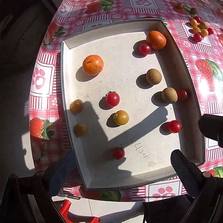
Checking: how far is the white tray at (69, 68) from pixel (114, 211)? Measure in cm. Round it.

roughly 109 centimetres

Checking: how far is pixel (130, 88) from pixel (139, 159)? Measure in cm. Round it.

roughly 12 centimetres

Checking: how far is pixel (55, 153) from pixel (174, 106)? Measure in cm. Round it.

roughly 25 centimetres

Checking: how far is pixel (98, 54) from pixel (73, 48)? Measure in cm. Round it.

roughly 7 centimetres

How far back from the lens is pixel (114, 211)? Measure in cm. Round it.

roughly 72 centimetres

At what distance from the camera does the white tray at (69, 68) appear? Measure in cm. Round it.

roughly 21 centimetres

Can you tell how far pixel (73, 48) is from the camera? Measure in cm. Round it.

roughly 22 centimetres

